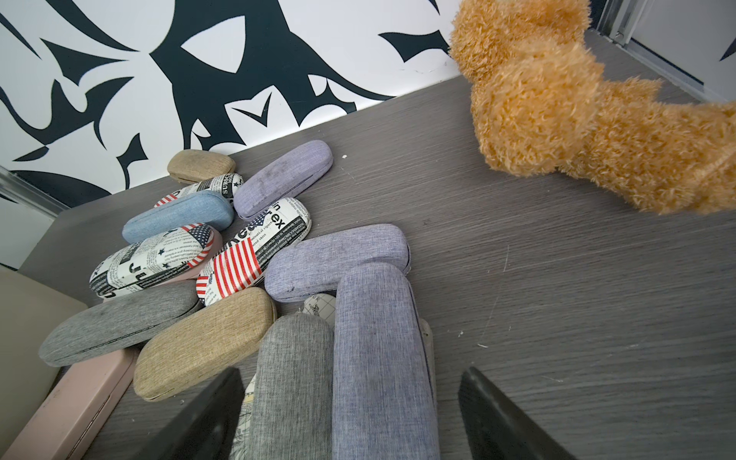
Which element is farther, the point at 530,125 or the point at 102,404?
the point at 102,404

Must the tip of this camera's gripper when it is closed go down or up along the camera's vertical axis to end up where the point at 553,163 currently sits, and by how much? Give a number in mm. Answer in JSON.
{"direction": "up", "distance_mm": 92}

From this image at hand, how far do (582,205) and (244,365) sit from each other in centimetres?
36.8

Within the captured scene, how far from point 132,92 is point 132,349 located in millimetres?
416

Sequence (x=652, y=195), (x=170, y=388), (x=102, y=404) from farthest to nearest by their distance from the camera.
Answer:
(x=102, y=404) → (x=170, y=388) → (x=652, y=195)

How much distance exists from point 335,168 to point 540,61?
284mm

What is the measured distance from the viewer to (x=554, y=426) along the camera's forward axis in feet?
0.57

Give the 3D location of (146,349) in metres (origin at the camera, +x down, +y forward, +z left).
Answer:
(0.116, 0.272, 0.220)

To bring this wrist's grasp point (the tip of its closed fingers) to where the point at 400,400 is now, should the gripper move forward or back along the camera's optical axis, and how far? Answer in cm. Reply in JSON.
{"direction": "forward", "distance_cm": 6.0}

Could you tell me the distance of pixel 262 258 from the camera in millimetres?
299

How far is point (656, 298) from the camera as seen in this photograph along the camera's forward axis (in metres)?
0.19

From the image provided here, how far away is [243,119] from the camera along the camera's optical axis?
502mm

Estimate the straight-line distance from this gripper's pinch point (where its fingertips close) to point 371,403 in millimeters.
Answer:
76

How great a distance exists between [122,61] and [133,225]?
0.888 ft

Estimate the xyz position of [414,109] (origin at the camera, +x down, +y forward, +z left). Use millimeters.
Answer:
(-185, 417, -97)

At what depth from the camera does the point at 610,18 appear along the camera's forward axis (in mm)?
389

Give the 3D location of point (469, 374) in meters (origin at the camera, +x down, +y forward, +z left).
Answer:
(0.047, 0.090, -0.040)

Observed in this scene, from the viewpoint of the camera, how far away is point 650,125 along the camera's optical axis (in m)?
0.18

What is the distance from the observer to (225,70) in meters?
0.44

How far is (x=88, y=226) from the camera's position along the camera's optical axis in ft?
1.79

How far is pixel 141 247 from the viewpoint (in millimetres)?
314

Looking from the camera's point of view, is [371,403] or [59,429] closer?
[371,403]

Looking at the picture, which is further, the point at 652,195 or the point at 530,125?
the point at 652,195

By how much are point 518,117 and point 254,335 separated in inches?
10.42

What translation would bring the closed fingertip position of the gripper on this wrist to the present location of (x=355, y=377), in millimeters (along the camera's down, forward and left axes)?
(36, 69, 0)

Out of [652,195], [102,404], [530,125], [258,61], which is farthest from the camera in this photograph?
[258,61]

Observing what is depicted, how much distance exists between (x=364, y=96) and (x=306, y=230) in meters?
0.29
